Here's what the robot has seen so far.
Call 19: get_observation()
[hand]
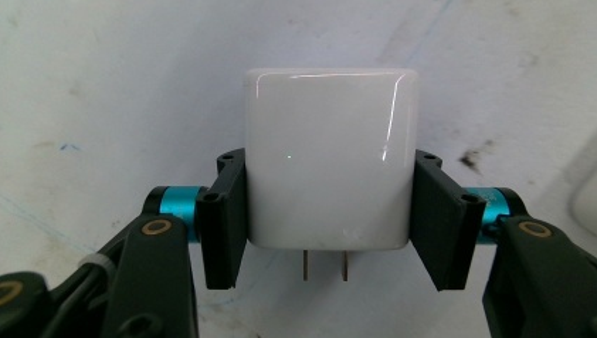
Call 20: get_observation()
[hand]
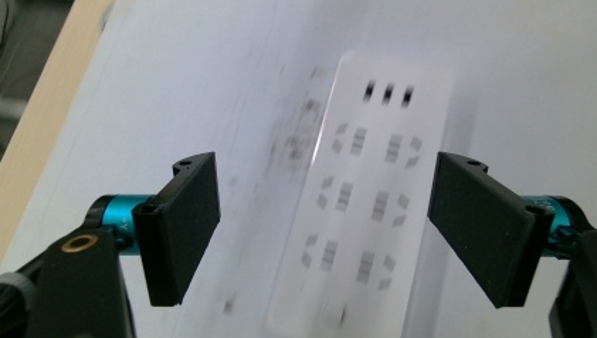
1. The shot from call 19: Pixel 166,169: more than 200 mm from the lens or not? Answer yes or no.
no
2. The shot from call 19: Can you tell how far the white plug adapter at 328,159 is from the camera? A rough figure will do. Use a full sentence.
The distance from the camera to the white plug adapter at 328,159 is 77 mm.
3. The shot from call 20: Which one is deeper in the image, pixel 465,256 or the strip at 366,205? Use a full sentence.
Looking at the strip at 366,205 and pixel 465,256, the one further back is the strip at 366,205.
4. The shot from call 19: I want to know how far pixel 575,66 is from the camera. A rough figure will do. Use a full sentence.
From where the picture was taken, pixel 575,66 is about 112 mm away.
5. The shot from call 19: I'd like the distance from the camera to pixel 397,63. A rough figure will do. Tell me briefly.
The distance between the lens and pixel 397,63 is 113 mm.
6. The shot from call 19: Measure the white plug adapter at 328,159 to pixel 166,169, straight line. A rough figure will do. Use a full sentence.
As the crow flies, the white plug adapter at 328,159 to pixel 166,169 is 74 mm.
